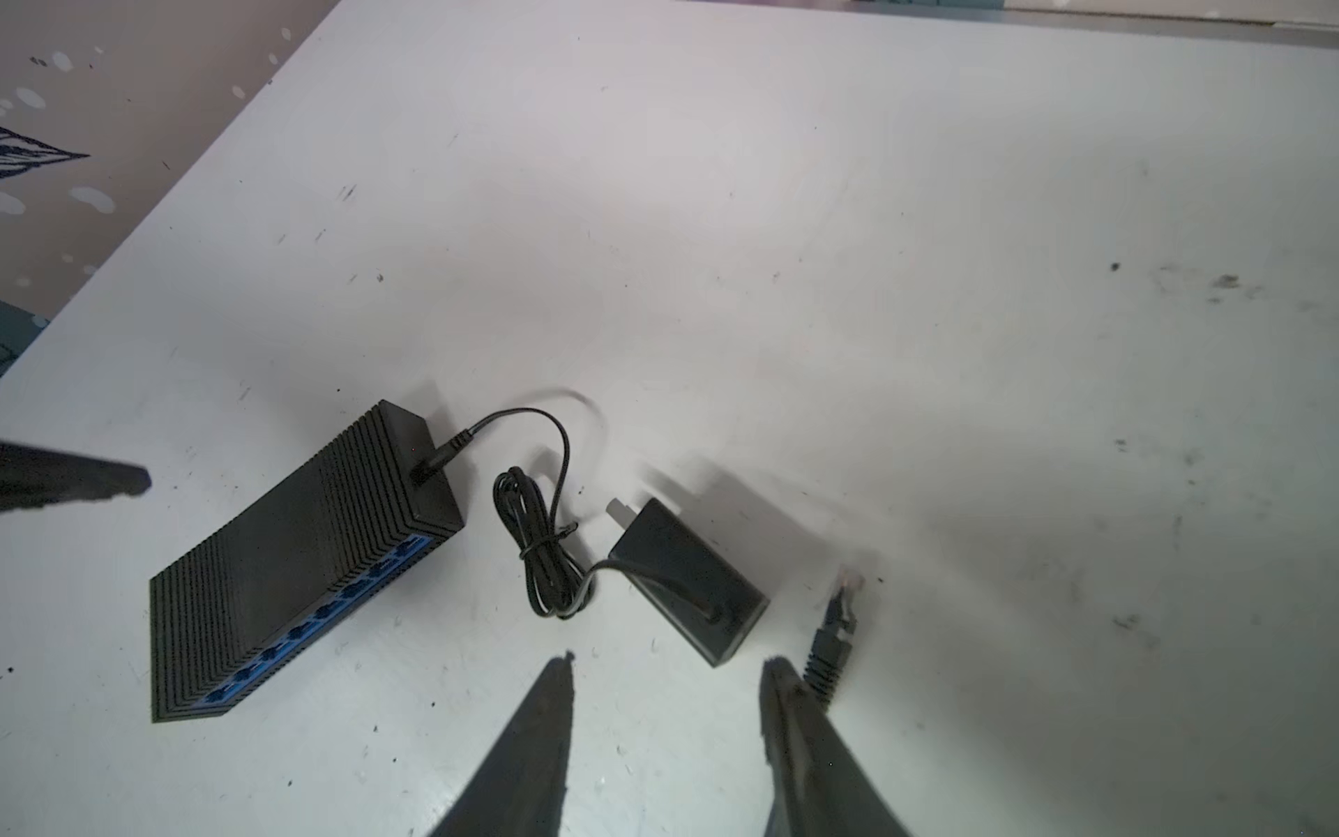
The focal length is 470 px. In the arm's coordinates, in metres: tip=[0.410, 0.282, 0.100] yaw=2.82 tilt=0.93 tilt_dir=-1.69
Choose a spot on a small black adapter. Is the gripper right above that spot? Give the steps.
Small black adapter: at (689, 579)
Spot straight below the gripper: (708, 668)
Offset right in the picture: about -0.005 m
Offset up in the picture: about 0.024 m
Picture right, in the arm's axes = (cos(yaw), sin(yaw)) = (cos(2.82), sin(2.82)) = (-0.949, 0.316)
Picture up, in the arm's axes = (-sin(yaw), cos(yaw)) = (-0.316, -0.949)
Move = offset right * picture right + offset up * picture up = -0.005 * (-0.949, 0.316) + 0.024 * (-0.316, -0.949) = (-0.003, -0.024) m
Goal = tip + move = (0.410, 0.282) + (-0.003, -0.024) = (0.407, 0.258) m
Length of the move = sqrt((-0.003)^2 + (-0.024)^2) = 0.024 m
Lined up (within 0.02 m)? 0.024 >= 0.02, so no
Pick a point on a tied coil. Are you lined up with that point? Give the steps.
Tied coil: at (535, 552)
Spot straight below the gripper: (708, 668)
Offset right in the picture: about -0.073 m
Offset up in the picture: about 0.039 m
Picture right, in the arm's axes = (cos(yaw), sin(yaw)) = (cos(2.82), sin(2.82)) = (-0.949, 0.316)
Picture up, in the arm's axes = (-sin(yaw), cos(yaw)) = (-0.316, -0.949)
Move = offset right * picture right + offset up * picture up = -0.073 * (-0.949, 0.316) + 0.039 * (-0.316, -0.949) = (0.057, -0.060) m
Goal = tip + move = (0.410, 0.282) + (0.057, -0.060) = (0.467, 0.222) m
Length of the move = sqrt(0.057^2 + (-0.060)^2) = 0.083 m
Lined up (within 0.02 m)? 0.083 >= 0.02, so no
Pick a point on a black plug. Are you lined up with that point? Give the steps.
Black plug: at (834, 630)
Spot straight below the gripper: (708, 668)
Offset right in the picture: about 0.039 m
Offset up in the picture: about 0.010 m
Picture right, in the arm's axes = (cos(yaw), sin(yaw)) = (cos(2.82), sin(2.82)) = (-0.949, 0.316)
Picture up, in the arm's axes = (-sin(yaw), cos(yaw)) = (-0.316, -0.949)
Move = offset right * picture right + offset up * picture up = 0.039 * (-0.949, 0.316) + 0.010 * (-0.316, -0.949) = (-0.040, 0.003) m
Goal = tip + move = (0.410, 0.282) + (-0.040, 0.003) = (0.370, 0.285) m
Length of the move = sqrt((-0.040)^2 + 0.003^2) = 0.040 m
Lined up (within 0.02 m)? 0.040 >= 0.02, so no
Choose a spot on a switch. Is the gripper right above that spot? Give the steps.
Switch: at (290, 566)
Spot straight below the gripper: (708, 668)
Offset right in the picture: about -0.187 m
Offset up in the picture: about 0.037 m
Picture right, in the arm's axes = (cos(yaw), sin(yaw)) = (cos(2.82), sin(2.82)) = (-0.949, 0.316)
Picture up, in the arm's axes = (-sin(yaw), cos(yaw)) = (-0.316, -0.949)
Move = offset right * picture right + offset up * picture up = -0.187 * (-0.949, 0.316) + 0.037 * (-0.316, -0.949) = (0.166, -0.094) m
Goal = tip + move = (0.410, 0.282) + (0.166, -0.094) = (0.576, 0.188) m
Length of the move = sqrt(0.166^2 + (-0.094)^2) = 0.191 m
Lined up (within 0.02 m)? 0.191 >= 0.02, so no
